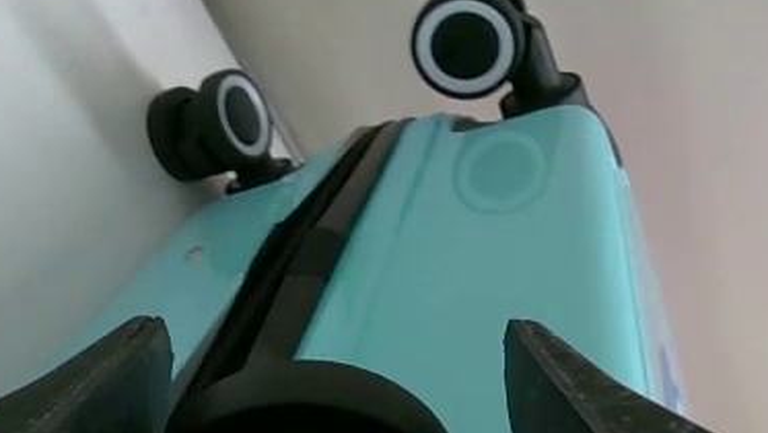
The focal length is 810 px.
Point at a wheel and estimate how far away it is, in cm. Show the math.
Location: (470, 36)
Edge pixels: (412, 41), (524, 41)
Size in the image = 524 − 412 = 112 px
Actual size ≈ 5.1 cm
Depth = focal length × actual size ÷ size in the image = 810 × 5.1 ÷ 112 = 36.9 cm
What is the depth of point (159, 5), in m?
0.481
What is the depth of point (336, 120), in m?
0.635
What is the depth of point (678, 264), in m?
0.689
